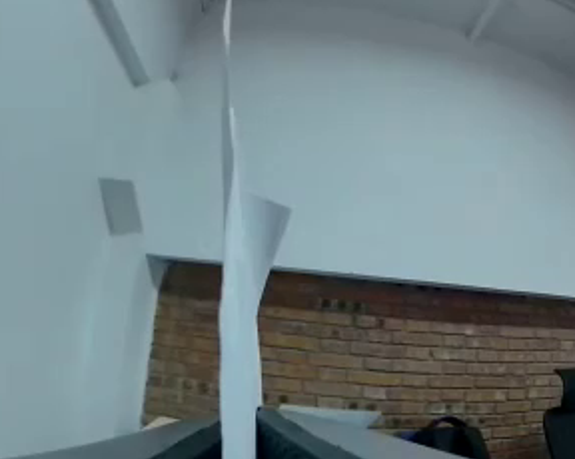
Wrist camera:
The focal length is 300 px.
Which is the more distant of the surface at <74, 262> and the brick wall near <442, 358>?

The brick wall near <442, 358>.

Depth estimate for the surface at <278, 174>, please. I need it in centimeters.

Approximately 129cm.

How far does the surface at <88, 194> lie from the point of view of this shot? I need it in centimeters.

Approximately 96cm.

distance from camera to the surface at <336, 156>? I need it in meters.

Approximately 1.33m.

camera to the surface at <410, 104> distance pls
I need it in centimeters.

Approximately 146cm.

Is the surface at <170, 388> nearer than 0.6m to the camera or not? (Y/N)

N.

